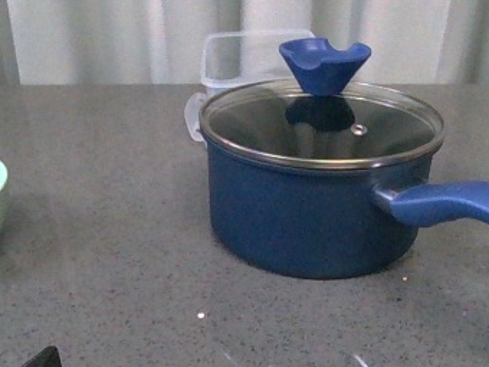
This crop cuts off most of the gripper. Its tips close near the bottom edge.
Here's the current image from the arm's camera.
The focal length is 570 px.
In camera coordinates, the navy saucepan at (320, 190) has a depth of 0.343 meters.
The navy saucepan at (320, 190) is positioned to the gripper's right.
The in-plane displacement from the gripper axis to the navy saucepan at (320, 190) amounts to 0.038 meters to the right and 0.079 meters down.
